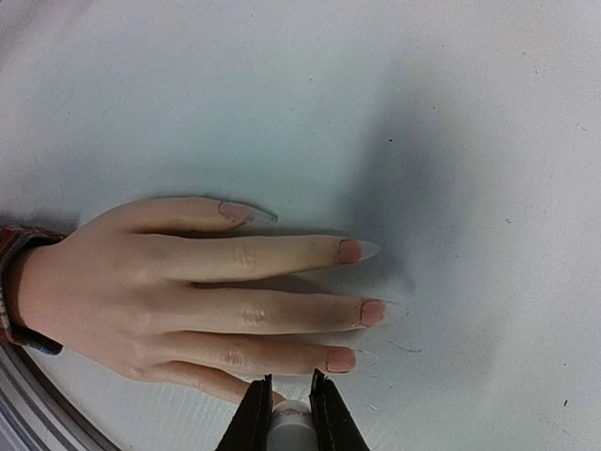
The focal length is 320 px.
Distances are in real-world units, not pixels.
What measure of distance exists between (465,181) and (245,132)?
0.11m

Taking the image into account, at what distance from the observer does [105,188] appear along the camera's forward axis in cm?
17.3

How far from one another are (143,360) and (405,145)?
15.2 cm

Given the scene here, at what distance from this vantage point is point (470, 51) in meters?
0.14

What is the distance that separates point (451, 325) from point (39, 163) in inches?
11.32

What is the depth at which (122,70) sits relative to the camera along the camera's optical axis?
0.606 feet

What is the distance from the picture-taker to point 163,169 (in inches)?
6.51

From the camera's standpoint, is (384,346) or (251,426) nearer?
(251,426)

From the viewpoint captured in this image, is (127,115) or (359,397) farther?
(127,115)

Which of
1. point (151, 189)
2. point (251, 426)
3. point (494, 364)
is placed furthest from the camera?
point (151, 189)

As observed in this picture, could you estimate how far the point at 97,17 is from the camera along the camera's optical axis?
0.20m

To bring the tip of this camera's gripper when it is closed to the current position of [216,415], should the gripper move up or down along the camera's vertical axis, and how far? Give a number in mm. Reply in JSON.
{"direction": "down", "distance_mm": 45}

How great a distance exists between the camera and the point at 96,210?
17.3cm

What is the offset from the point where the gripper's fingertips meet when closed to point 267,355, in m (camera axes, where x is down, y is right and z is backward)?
(-0.001, -0.013, -0.026)

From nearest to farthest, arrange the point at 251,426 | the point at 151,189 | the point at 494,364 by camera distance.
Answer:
the point at 251,426 → the point at 494,364 → the point at 151,189

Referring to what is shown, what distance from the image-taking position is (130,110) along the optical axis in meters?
0.18

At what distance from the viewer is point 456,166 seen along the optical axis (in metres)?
0.14

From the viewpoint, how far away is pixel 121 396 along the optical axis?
155mm

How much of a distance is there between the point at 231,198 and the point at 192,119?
5.3cm

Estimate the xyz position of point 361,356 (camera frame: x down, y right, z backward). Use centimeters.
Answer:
(5.7, 3.0, -13.3)

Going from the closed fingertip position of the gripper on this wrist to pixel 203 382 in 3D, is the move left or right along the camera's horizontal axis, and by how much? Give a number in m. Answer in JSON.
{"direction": "left", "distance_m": 0.041}

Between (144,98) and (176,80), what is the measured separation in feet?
0.08

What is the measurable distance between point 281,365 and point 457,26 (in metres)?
0.20

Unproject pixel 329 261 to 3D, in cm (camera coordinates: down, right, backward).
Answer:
(1.4, 1.4, -12.7)

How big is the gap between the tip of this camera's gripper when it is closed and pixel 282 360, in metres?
0.03

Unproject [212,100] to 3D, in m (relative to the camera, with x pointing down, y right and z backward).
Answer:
(-0.069, -0.044, -0.165)

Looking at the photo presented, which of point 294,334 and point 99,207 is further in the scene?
point 99,207
